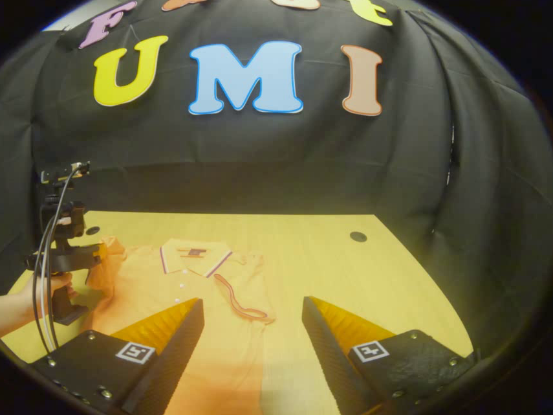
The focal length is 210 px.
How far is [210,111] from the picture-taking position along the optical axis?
0.535 m

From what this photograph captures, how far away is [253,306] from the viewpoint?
0.323 metres

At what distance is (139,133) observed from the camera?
52.2cm

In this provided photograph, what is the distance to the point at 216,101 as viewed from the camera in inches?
20.59

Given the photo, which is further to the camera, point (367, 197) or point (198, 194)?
point (367, 197)

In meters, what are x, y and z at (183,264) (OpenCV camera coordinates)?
(-0.206, 0.145, 0.411)

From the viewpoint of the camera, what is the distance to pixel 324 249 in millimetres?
519

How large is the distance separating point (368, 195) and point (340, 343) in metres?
0.705

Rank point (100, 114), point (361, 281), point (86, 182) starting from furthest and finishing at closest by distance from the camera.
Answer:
point (86, 182) → point (100, 114) → point (361, 281)

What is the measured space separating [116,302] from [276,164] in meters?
0.597

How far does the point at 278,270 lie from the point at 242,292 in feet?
0.358

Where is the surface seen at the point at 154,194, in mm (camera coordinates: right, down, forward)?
(-420, -55, 622)

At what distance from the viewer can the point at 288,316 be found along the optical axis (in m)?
0.323

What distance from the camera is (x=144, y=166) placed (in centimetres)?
57.4

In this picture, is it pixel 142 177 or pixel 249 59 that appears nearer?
pixel 249 59

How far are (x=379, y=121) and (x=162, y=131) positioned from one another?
705 mm

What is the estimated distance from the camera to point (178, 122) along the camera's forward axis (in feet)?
1.751

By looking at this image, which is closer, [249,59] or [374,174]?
[249,59]

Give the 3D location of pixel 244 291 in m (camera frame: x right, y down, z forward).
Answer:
(-0.057, 0.179, 0.357)

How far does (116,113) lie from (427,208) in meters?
1.187

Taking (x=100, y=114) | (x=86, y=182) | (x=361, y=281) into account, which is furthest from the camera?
(x=86, y=182)

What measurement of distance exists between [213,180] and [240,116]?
0.806 feet

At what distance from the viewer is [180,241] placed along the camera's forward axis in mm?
483
